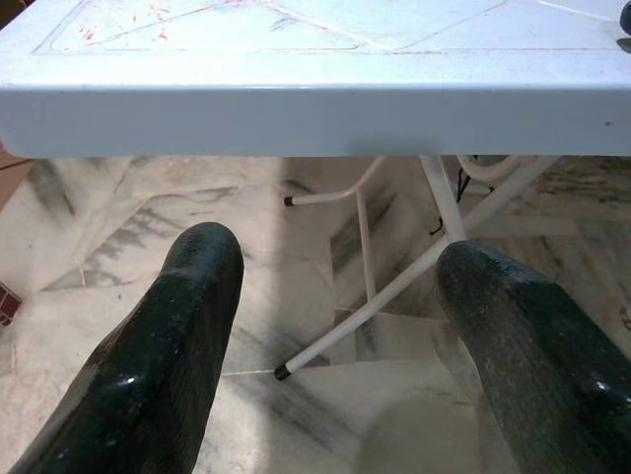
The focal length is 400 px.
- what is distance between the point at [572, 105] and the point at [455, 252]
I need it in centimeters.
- 12.7 cm
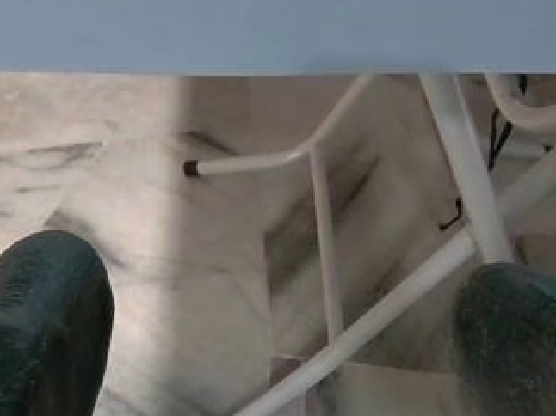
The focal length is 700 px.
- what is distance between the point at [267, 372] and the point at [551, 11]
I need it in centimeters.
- 73.7 cm
